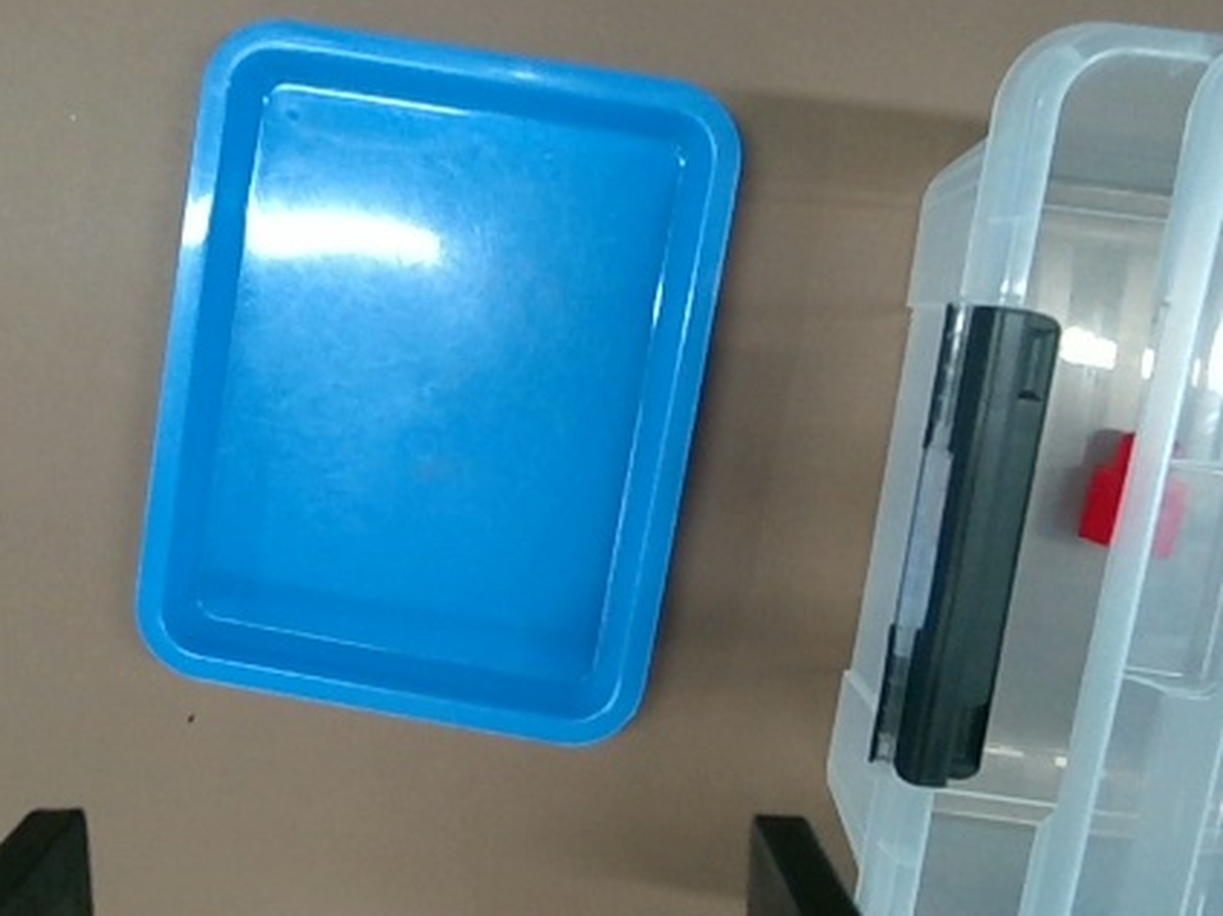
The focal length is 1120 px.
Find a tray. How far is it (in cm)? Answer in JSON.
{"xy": [423, 417], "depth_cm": 58.3}
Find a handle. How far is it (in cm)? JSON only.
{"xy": [972, 547], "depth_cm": 40.6}
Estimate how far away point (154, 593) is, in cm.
57.6
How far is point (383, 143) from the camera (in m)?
0.568
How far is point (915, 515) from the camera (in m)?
0.423
